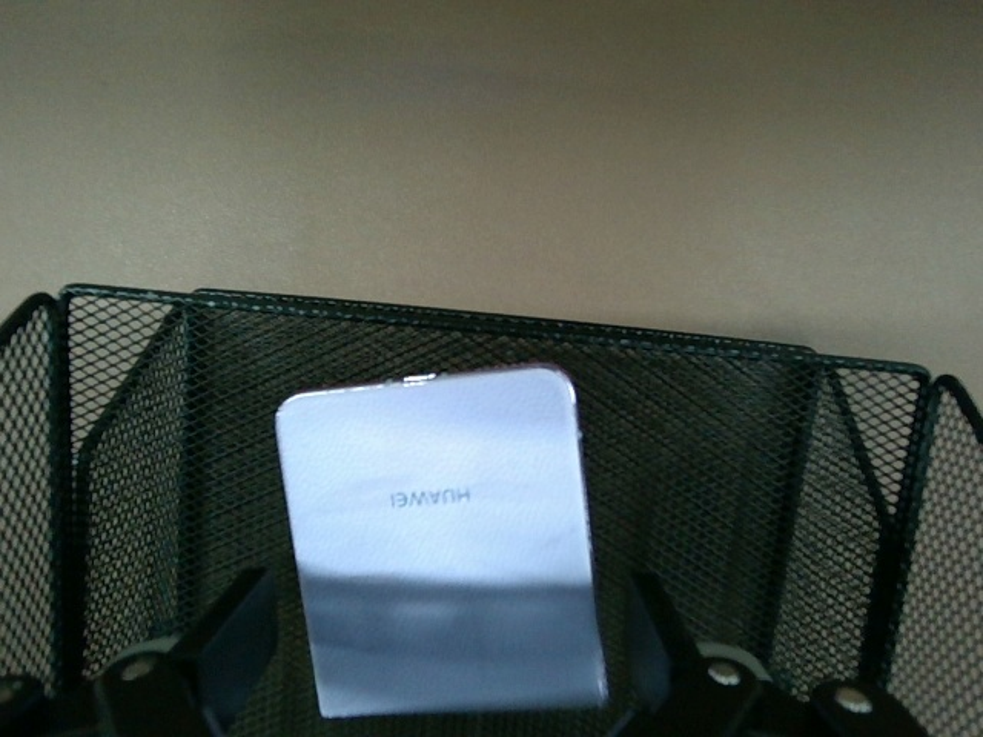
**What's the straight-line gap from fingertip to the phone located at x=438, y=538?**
~0.03 metres.

